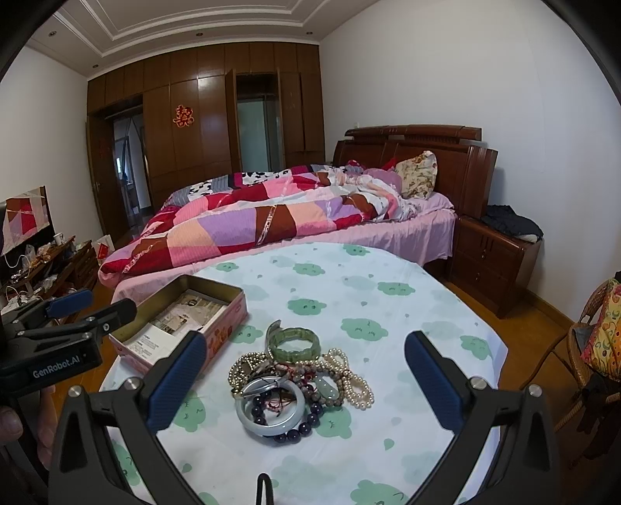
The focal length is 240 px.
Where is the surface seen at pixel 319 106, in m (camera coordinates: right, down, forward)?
(0.246, -2.413, 3.041)

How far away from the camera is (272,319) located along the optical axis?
14.73 inches

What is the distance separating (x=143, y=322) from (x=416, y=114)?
7.629 feet

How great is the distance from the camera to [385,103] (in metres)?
1.930

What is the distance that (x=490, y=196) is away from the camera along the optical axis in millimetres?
1216

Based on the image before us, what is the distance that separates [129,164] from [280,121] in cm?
288.4

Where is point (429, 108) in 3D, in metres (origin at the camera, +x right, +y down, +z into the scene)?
(1.066, -1.317, 1.476)

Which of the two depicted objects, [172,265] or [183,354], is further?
[172,265]

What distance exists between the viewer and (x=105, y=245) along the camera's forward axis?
2.236 metres

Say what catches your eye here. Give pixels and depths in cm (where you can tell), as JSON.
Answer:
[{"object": "pale grey-white bangle", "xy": [271, 412]}, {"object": "bed", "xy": [295, 218], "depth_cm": 106.4}, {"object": "green stone bracelet", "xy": [296, 343]}, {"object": "open pink tin box", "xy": [183, 323], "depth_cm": 35.5}, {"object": "counter", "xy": [388, 288], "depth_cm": 41.5}]

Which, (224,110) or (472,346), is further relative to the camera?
(224,110)

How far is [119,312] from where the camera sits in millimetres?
130

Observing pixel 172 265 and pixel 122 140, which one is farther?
pixel 122 140

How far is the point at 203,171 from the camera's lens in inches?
114.29

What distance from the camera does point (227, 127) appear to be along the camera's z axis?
276.1 cm

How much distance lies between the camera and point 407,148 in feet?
5.447

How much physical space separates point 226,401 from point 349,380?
14.8cm

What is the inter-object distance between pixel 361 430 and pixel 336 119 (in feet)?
11.454
